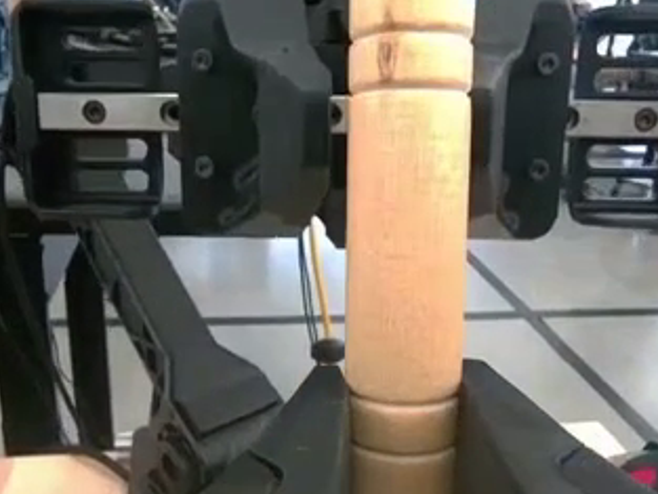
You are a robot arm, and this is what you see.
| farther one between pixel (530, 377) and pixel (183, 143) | pixel (530, 377) |
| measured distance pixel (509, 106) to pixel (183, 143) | 8cm |
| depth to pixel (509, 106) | 16cm |
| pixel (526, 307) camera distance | 305cm |
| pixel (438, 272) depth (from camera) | 9cm |
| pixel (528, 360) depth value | 261cm |
